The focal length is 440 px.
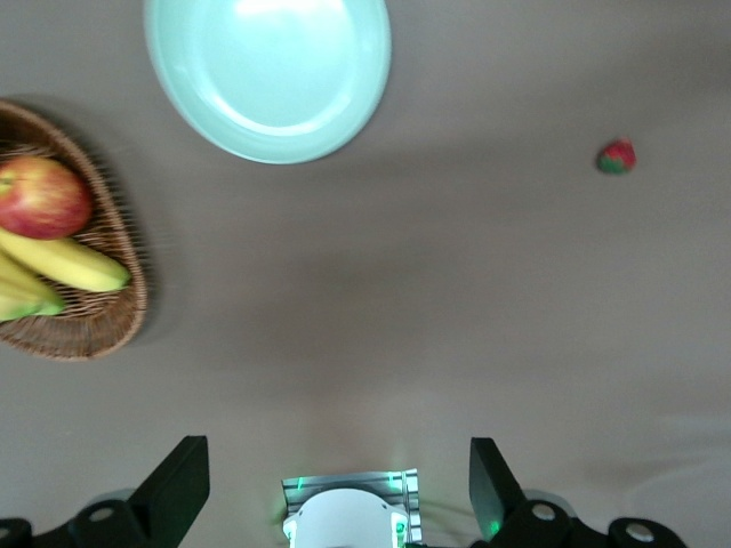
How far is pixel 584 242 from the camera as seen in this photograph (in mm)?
478

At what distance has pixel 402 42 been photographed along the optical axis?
1.283ft

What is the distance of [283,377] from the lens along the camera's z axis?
0.550m

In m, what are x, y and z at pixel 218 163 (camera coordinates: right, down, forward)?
(-0.148, -0.113, 0.434)

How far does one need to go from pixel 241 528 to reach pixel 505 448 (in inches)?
16.47

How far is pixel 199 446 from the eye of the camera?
14.2 centimetres

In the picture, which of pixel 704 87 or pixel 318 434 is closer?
pixel 704 87

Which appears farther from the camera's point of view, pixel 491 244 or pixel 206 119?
pixel 491 244

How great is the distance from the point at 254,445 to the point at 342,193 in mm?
371

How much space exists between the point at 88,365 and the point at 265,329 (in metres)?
0.228

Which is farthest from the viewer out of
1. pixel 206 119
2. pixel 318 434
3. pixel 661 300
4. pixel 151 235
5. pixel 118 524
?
pixel 318 434

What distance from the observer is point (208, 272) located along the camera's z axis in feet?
1.589

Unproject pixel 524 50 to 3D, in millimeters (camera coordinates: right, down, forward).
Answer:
(140, -206, 396)

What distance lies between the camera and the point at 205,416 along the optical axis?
575mm

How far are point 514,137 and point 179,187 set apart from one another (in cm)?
33.5

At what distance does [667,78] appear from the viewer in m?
0.408

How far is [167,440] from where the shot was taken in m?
0.593

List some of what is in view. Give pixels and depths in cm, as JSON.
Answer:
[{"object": "wicker basket", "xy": [109, 308], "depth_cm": 49.5}, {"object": "mint-green plate", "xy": [268, 69], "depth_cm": 39.3}, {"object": "red apple", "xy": [40, 196], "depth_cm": 37.6}]
